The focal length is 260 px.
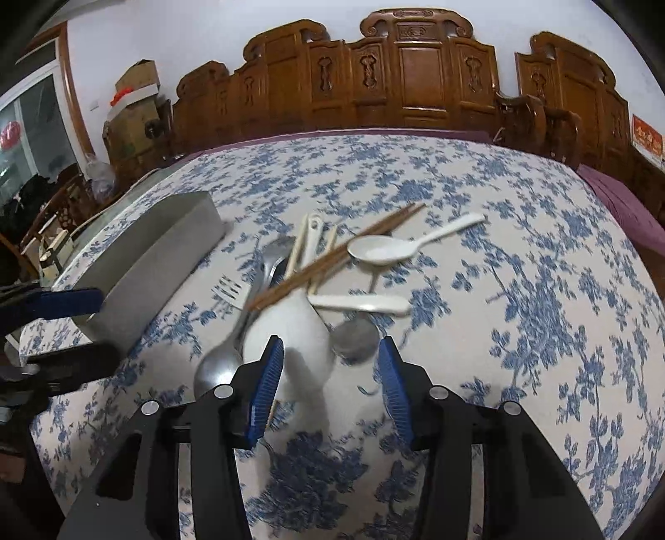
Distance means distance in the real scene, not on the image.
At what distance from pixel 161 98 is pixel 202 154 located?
0.92 m

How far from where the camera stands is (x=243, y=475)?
10.5 centimetres

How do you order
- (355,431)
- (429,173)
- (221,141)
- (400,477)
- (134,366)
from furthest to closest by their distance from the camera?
(221,141) → (429,173) → (134,366) → (355,431) → (400,477)

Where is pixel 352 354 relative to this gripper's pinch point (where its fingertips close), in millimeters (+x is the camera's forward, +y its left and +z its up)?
(21, -12, -9)

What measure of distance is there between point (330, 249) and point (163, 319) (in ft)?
0.56

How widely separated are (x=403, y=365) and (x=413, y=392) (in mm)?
17

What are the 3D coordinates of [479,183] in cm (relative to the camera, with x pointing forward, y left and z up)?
(28.9, -20.2, 13.2)

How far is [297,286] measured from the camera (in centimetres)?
18.5

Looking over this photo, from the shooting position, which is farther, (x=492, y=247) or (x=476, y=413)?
(x=492, y=247)

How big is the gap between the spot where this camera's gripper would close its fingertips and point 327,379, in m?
0.03

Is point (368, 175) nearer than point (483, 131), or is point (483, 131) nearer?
point (368, 175)

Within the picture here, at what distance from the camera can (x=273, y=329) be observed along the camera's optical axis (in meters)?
0.15

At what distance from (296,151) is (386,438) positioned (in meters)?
0.53

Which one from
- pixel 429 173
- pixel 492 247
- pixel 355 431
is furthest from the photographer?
pixel 429 173

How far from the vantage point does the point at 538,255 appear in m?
0.18

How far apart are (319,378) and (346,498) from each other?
0.07 meters

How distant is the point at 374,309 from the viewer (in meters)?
0.17

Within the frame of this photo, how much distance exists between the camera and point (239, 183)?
0.41 metres

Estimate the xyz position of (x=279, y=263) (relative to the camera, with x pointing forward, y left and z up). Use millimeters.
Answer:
(209, 42, 14)

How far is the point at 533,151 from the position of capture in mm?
410

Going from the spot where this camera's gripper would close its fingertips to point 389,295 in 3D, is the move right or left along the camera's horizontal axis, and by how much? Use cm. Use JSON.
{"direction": "right", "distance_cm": 4.1}

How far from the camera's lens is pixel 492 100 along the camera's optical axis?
2.380 ft

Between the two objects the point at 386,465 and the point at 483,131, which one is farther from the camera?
the point at 483,131

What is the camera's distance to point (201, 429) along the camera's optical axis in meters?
0.06

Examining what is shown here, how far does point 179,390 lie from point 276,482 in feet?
0.32

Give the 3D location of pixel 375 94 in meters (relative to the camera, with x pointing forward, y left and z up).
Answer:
(0.935, -0.202, 0.848)

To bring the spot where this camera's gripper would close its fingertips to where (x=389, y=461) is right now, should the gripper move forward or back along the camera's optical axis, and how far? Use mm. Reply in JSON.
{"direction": "back", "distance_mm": 25}
